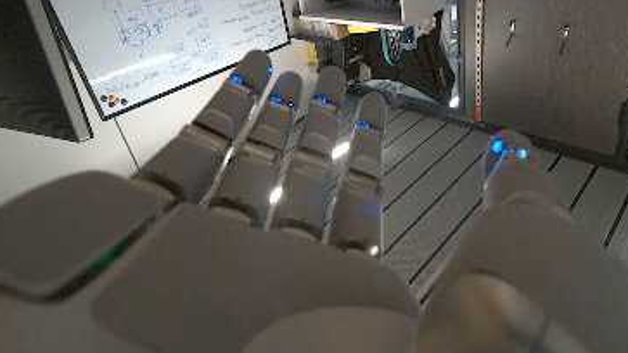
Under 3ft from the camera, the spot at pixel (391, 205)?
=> No
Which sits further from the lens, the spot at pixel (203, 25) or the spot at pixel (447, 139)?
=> The spot at pixel (447, 139)
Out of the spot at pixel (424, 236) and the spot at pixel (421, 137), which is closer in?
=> The spot at pixel (424, 236)
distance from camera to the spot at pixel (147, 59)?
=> About 6.9ft
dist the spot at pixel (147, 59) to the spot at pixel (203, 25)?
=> About 1.1ft
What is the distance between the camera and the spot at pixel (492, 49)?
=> About 7.2ft
